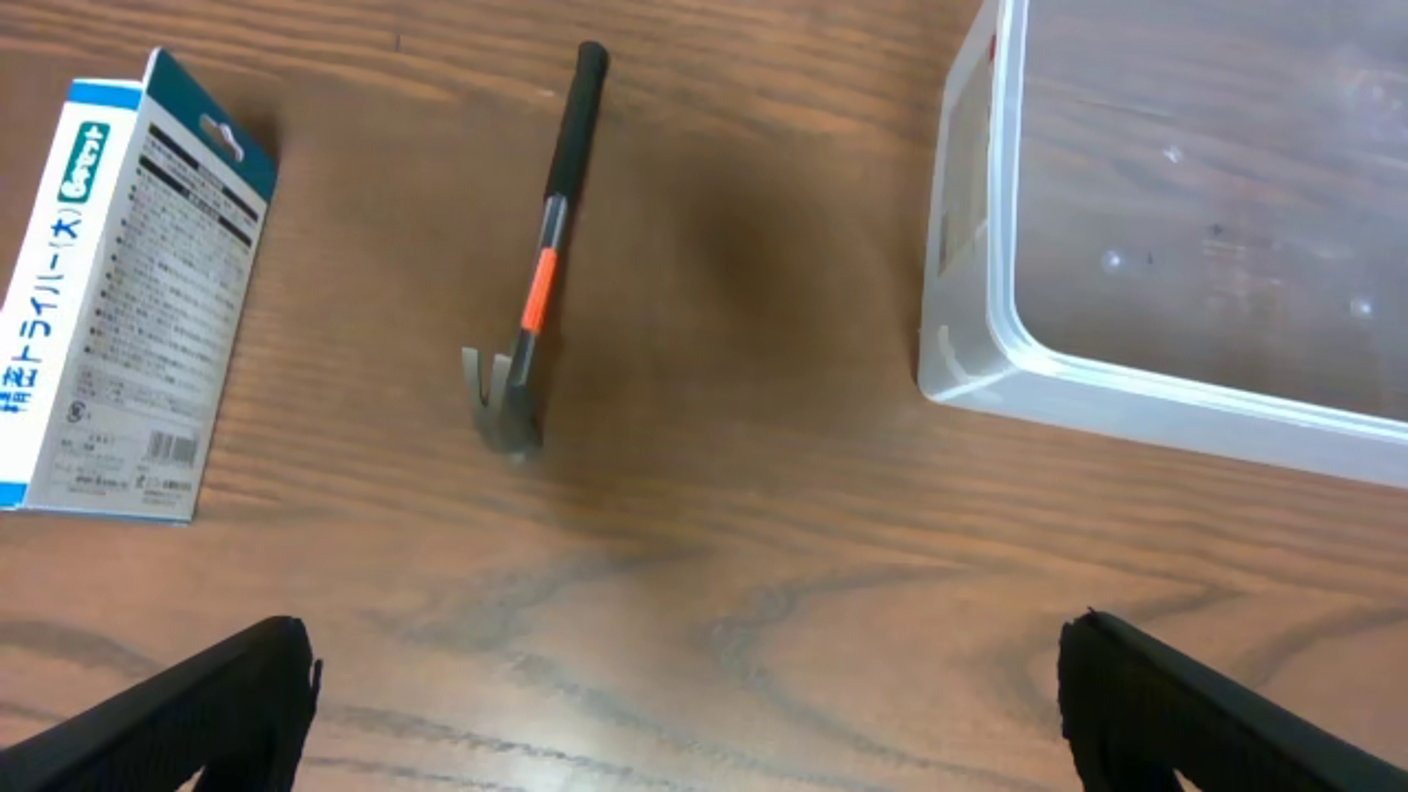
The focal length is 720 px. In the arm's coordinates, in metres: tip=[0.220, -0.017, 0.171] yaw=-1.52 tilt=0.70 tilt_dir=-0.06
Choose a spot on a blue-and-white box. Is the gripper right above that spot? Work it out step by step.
Blue-and-white box: pixel (122, 300)
Spot straight below the gripper: (660, 601)
Offset right in the picture ≈ -0.173 m
Offset up in the picture ≈ 0.092 m
Picture right, in the arm's axes = (cos(yaw), sin(yaw)) = (cos(-1.52), sin(-1.52)) = (0.051, -0.999)
Picture up, in the arm's axes = (-sin(yaw), cos(yaw)) = (0.999, 0.051)
Move = offset right * picture right + offset up * picture up = -0.173 * (0.051, -0.999) + 0.092 * (0.999, 0.051) = (0.083, 0.178) m
Target = tip + move = (0.220, -0.017) + (0.083, 0.178) = (0.303, 0.161) m
Length of the move = sqrt(0.083^2 + 0.178^2) = 0.196 m
Lined up (within 0.02 m)? 0.196 >= 0.02, so no
